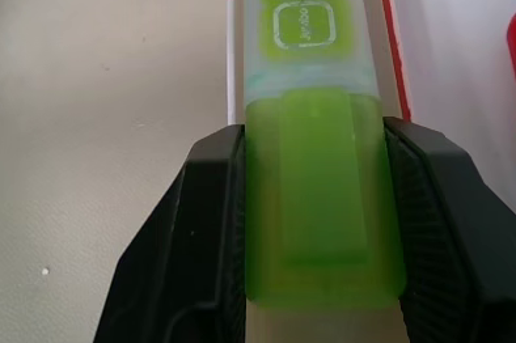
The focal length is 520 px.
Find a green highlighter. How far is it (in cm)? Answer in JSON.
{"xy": [322, 236], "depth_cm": 7.8}
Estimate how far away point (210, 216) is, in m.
0.068
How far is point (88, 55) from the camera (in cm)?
14.9
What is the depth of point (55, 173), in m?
0.134
